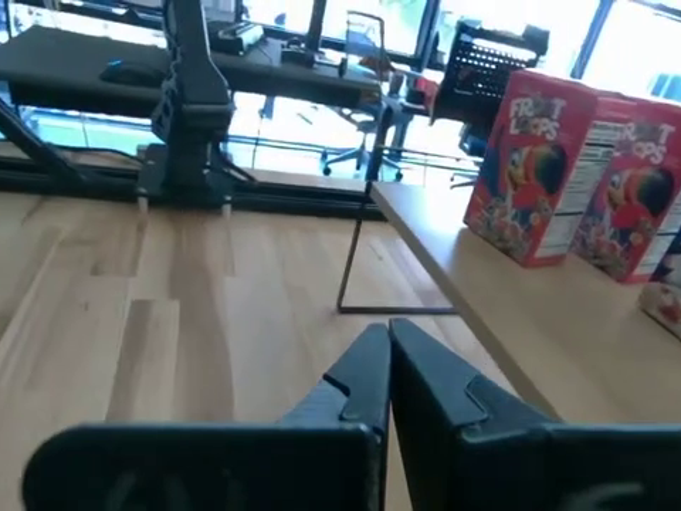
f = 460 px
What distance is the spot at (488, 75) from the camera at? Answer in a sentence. The spot at (488, 75) appears at a camera distance of 2.333 m.
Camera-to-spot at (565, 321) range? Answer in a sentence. As far as I can tell, the spot at (565, 321) is 0.274 m from the camera.
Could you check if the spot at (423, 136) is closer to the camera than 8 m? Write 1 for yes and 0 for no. 1
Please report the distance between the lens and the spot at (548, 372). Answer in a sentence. From the lens, the spot at (548, 372) is about 0.225 m away.
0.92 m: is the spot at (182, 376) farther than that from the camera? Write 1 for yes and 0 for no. 0
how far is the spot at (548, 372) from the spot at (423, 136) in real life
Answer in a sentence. The segment joining the spot at (423, 136) and the spot at (548, 372) has a length of 3.743 m.
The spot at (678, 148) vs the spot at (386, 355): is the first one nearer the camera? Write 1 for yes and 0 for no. 0
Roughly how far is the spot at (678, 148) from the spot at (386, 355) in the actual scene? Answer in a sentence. distance from the spot at (678, 148) to the spot at (386, 355) is roughly 0.313 m
